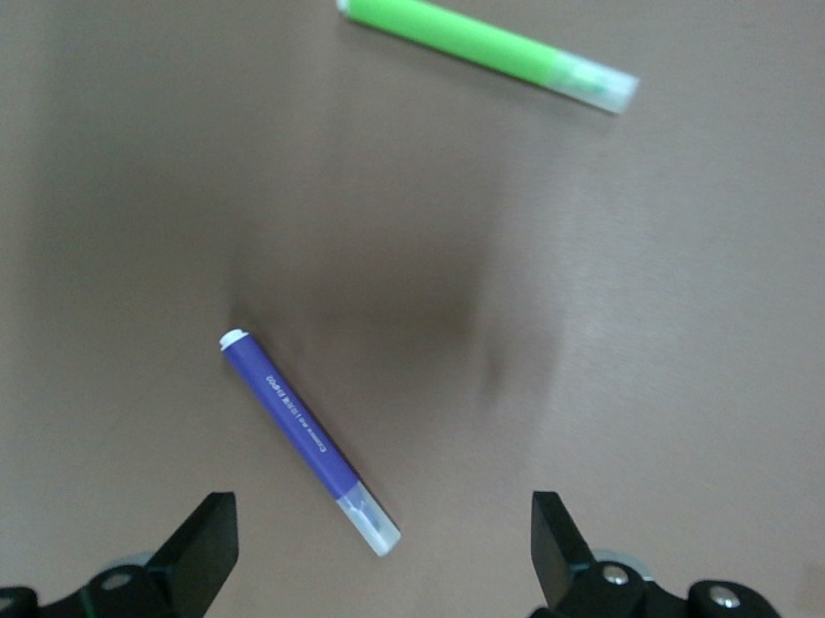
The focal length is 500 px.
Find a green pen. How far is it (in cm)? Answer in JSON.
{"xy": [428, 25], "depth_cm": 21.2}
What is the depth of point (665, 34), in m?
0.21
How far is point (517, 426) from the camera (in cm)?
24.1
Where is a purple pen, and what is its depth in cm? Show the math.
Location: (250, 361)
Opposite edges: (228, 332), (391, 547)
Apparent span = √((391 − 228)² + (547 − 332)²) = 270 px
Actual span ≈ 13.6 cm
Depth = focal length × actual span ÷ apparent span = 500 × 13.6 ÷ 270 = 25.2 cm
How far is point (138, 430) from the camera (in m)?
0.27
